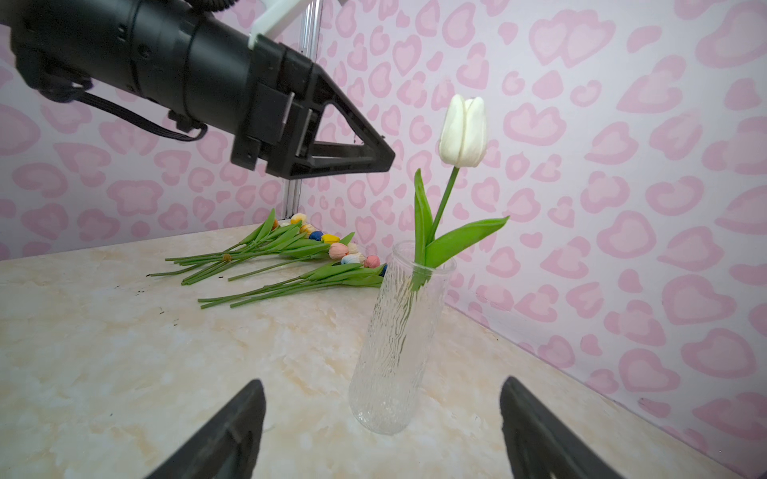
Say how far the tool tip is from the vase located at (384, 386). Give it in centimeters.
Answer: 21.8 centimeters
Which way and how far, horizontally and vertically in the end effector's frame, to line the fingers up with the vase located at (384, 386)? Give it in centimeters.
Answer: right 0.6 centimeters, down 17.4 centimeters
